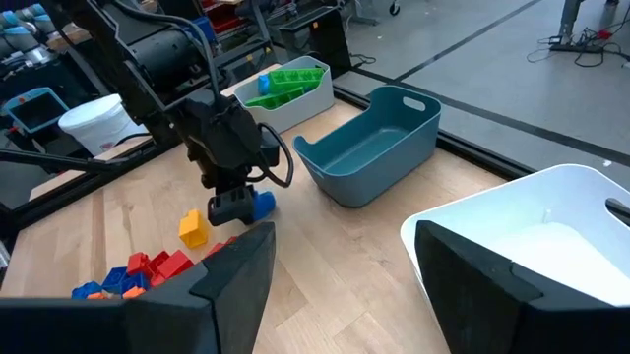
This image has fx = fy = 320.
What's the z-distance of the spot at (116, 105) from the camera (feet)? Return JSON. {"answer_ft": 6.2}
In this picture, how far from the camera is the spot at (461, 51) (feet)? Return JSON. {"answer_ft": 8.6}
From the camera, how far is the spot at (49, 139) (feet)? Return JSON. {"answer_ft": 7.1}
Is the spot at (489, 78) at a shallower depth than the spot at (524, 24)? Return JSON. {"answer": true}
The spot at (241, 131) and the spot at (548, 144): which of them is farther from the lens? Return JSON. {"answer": "spot at (548, 144)"}
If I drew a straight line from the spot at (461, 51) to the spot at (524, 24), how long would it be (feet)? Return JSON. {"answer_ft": 2.0}
